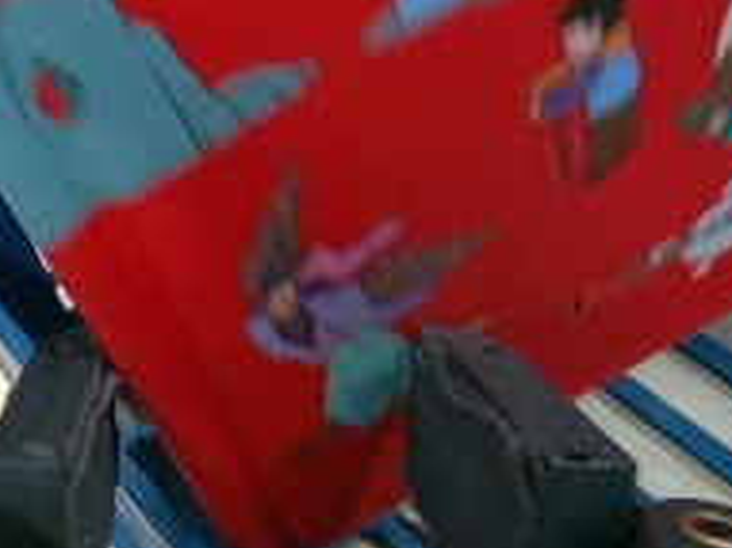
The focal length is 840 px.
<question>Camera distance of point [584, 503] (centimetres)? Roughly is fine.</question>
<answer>Roughly 7 centimetres.</answer>
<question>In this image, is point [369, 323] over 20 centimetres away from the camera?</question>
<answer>Nope.</answer>
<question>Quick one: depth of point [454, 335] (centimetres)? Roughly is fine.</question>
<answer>Roughly 10 centimetres.</answer>
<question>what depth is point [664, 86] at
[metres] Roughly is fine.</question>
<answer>Roughly 0.12 metres.</answer>
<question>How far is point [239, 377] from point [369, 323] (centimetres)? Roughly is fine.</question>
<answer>Roughly 2 centimetres.</answer>
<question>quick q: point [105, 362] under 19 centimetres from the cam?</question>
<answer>Yep.</answer>
